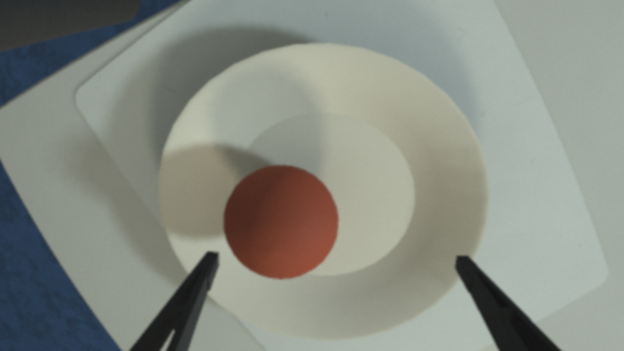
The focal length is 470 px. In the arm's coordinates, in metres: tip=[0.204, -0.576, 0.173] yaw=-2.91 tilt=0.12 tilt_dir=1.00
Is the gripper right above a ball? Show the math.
Ball: pixel (280, 221)
Going straight down, the gripper lands at: (347, 112)
Gap right in the image: about -0.030 m
Gap up in the image: about -0.042 m
Image right, in the arm's axes = (cos(yaw), sin(yaw)) = (cos(-2.91), sin(-2.91)) = (-0.973, -0.230)
Image up, in the arm's axes = (-sin(yaw), cos(yaw)) = (0.230, -0.973)
Move = gap right * image right + gap up * image up = -0.030 * (-0.973, -0.230) + (-0.042) * (0.230, -0.973) = (0.020, 0.048) m
New position = tip + move = (0.204, -0.576) + (0.020, 0.048) = (0.224, -0.528) m
Distance to move = sqrt(0.020^2 + 0.048^2) = 0.052 m
Lined up (within 0.02 m)? 0.052 >= 0.02, so no
